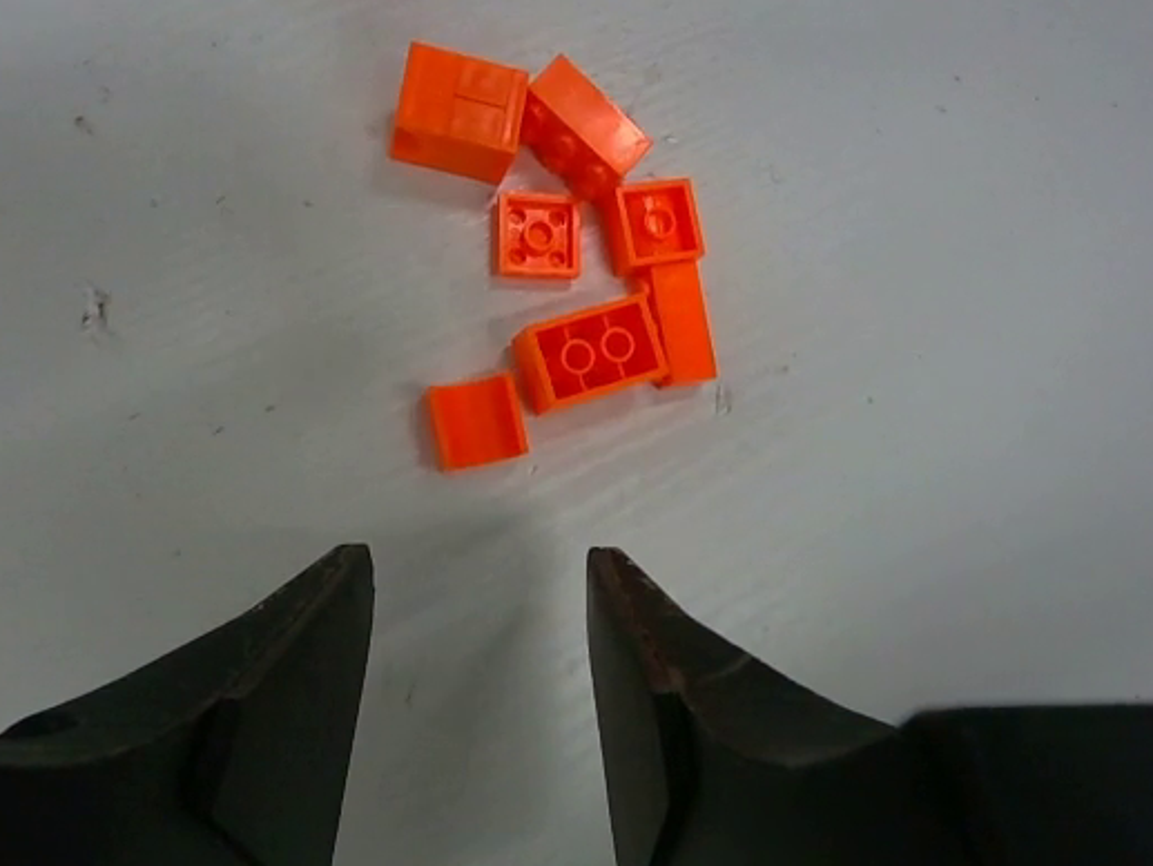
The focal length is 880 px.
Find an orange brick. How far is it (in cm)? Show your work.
Location: (462, 106)
Edge pixels: (400, 99), (517, 128)
Apparent size = sqrt((517 - 400)^2 + (128 - 99)^2) = 121 px
Physical size: about 2.1 cm
Depth = focal length * physical size / apparent size = 880 * 2.1 / 121 = 15.3 cm
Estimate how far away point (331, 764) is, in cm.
11.6
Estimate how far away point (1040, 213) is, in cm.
19.8
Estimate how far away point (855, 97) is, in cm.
18.9
